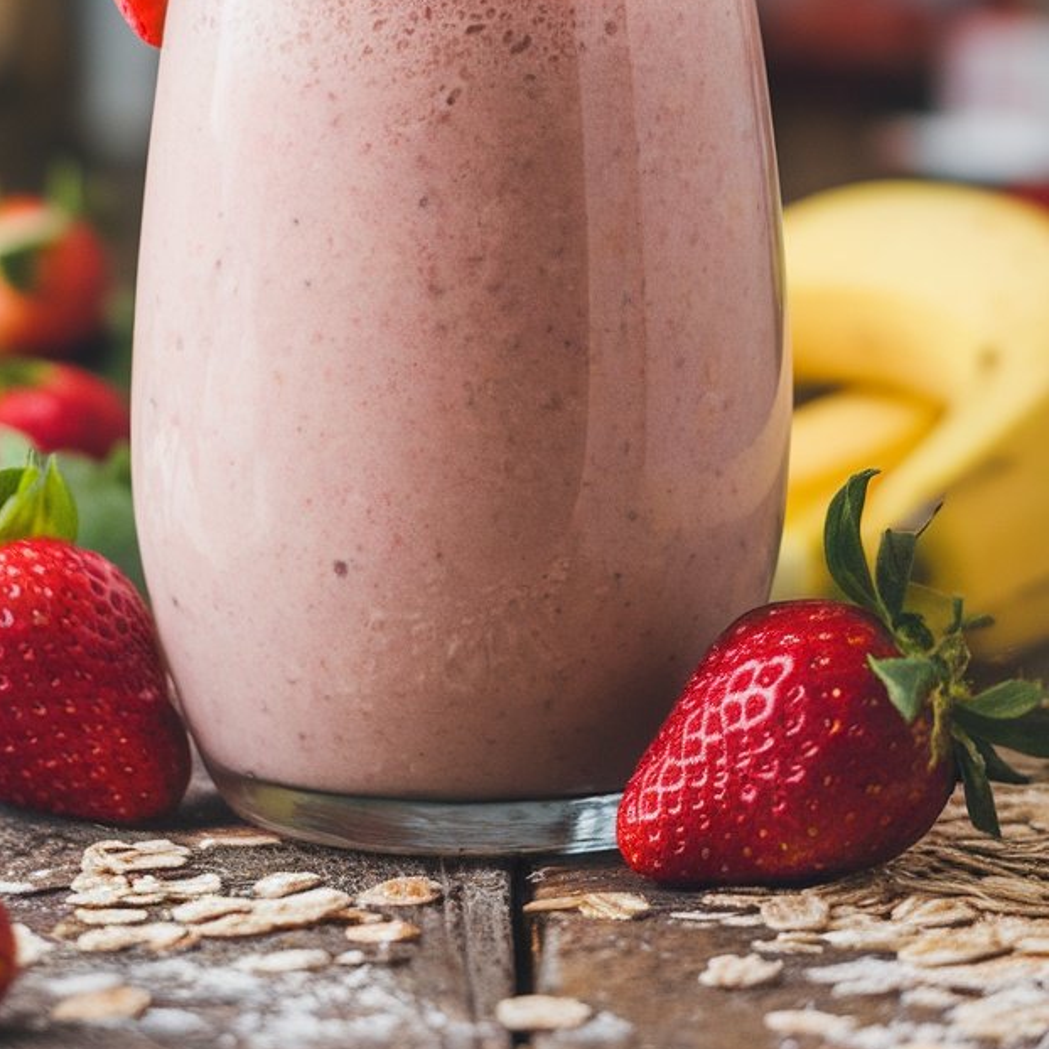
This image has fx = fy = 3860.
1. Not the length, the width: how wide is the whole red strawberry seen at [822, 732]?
About 0.030 m
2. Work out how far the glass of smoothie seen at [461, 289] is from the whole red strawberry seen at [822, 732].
About 0.062 m
